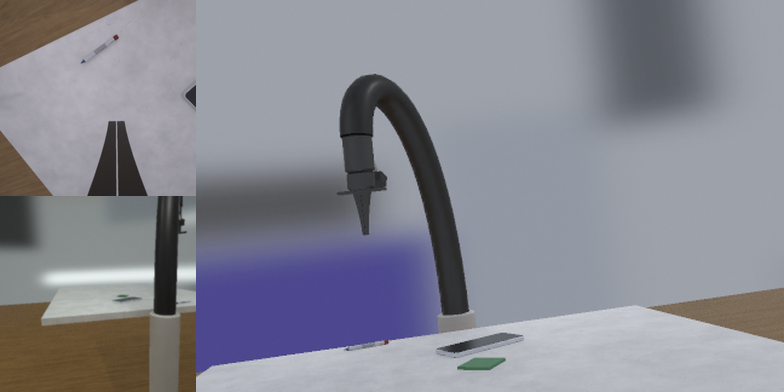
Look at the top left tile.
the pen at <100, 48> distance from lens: 30.6 centimetres
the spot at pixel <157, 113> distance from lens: 35.1 centimetres
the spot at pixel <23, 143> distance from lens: 42.6 centimetres
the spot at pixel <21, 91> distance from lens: 37.0 centimetres
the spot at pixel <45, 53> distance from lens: 33.2 centimetres
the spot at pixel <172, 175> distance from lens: 41.5 centimetres
